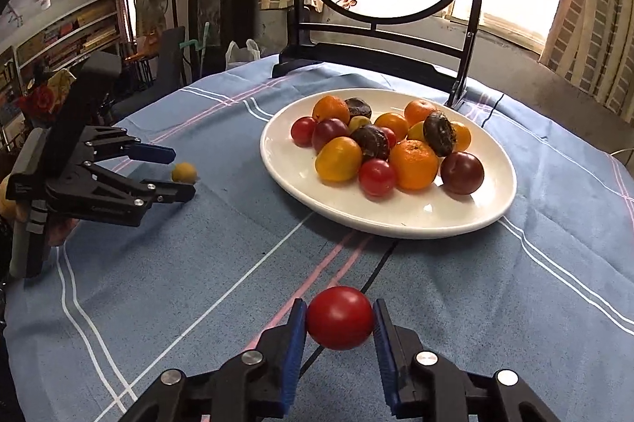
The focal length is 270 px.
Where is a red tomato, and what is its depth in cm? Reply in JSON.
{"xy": [340, 323], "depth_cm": 11.3}
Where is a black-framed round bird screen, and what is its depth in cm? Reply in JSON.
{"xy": [382, 31], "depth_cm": 36.5}
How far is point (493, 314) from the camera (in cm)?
16.4
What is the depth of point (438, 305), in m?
0.169
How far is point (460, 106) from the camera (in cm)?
40.9
